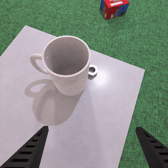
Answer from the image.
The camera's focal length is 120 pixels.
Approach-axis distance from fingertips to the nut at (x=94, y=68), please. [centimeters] ~19.7 centimeters
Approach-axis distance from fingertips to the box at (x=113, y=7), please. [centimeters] ~30.8 centimeters
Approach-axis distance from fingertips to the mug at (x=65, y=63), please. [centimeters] ~18.9 centimeters
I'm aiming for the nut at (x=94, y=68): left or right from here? right
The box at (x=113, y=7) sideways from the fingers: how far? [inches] right by 3.0 inches
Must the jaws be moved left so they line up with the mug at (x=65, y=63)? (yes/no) yes
